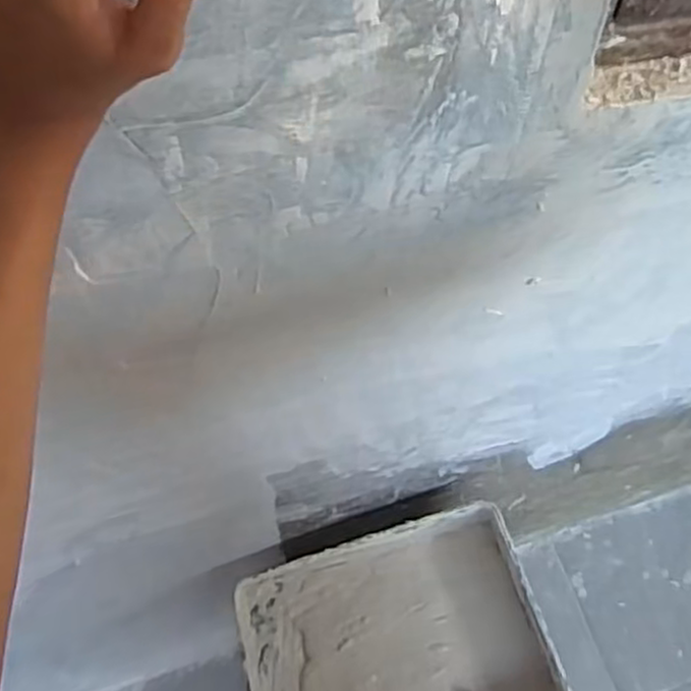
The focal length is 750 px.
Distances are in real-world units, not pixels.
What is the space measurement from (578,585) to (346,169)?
1216mm

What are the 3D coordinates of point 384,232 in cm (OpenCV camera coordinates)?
(2.8, -8.0, 51.5)

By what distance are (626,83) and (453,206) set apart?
0.143m

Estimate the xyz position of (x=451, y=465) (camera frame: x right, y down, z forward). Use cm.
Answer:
(14.0, 15.0, 97.9)

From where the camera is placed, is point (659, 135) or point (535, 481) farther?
point (535, 481)

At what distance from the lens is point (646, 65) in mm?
477

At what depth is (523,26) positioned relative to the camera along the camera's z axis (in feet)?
1.282

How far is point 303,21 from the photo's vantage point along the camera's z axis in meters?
0.353

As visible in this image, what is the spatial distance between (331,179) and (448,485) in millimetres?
665

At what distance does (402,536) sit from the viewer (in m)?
0.996

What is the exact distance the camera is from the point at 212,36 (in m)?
0.349

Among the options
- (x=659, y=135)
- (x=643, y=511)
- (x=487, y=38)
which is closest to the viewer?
(x=487, y=38)

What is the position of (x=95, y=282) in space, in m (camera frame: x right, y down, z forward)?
(-0.155, -0.042, 0.483)

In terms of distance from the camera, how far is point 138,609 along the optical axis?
1014 mm

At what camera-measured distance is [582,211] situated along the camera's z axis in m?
0.565

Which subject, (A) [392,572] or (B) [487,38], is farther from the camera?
(A) [392,572]

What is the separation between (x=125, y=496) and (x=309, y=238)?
15.59 inches

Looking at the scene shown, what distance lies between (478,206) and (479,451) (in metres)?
0.511

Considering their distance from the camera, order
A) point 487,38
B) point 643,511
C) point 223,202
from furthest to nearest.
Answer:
point 643,511, point 223,202, point 487,38

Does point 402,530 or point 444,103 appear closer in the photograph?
point 444,103

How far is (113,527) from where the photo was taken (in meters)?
0.824

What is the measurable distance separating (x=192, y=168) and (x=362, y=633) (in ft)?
2.364

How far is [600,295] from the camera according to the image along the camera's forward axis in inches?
27.33
